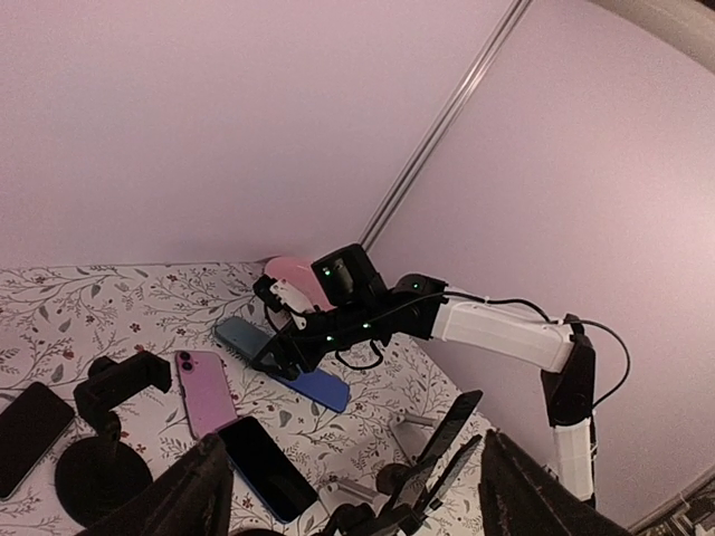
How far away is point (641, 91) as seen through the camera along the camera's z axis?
58.5cm

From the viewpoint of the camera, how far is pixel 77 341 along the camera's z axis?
0.416m

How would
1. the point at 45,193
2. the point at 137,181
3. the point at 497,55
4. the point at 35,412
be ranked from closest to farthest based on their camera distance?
the point at 35,412
the point at 45,193
the point at 137,181
the point at 497,55

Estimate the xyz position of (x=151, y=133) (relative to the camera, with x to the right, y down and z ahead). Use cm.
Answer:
(-28.8, -18.5, 47.1)

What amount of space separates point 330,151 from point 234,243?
26.5 centimetres

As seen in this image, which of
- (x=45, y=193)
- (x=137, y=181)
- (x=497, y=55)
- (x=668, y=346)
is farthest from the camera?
(x=497, y=55)

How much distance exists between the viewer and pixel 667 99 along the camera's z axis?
0.552 meters

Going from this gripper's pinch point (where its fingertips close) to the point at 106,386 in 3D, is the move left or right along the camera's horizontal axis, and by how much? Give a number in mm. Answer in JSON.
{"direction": "left", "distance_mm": 162}

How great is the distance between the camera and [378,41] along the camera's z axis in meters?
0.610

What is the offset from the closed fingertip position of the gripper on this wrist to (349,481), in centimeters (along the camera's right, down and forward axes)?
(-0.7, 24.3, 36.3)

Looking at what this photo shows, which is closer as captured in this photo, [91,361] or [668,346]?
[91,361]

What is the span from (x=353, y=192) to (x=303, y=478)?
2.044ft

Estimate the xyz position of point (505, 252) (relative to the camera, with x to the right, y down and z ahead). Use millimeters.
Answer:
(337, -22, 803)

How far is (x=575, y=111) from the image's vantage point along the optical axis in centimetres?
68.5

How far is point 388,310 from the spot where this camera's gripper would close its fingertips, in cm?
35.8

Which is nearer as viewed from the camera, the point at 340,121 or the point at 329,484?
the point at 329,484

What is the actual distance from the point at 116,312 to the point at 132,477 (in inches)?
10.41

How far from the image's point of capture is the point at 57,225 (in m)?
0.446

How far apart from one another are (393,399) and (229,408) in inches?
12.80

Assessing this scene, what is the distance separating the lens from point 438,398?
75.4cm

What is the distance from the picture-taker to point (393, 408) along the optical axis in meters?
0.659

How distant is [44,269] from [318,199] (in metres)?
0.559

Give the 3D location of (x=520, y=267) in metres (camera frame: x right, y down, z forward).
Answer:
(0.364, 0.010, 0.782)

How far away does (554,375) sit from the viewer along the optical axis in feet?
1.406

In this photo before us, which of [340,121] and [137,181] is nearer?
[137,181]

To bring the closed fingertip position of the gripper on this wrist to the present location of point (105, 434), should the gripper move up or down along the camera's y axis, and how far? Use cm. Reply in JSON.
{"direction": "down", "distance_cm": 8.4}

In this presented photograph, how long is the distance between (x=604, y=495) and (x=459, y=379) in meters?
0.470
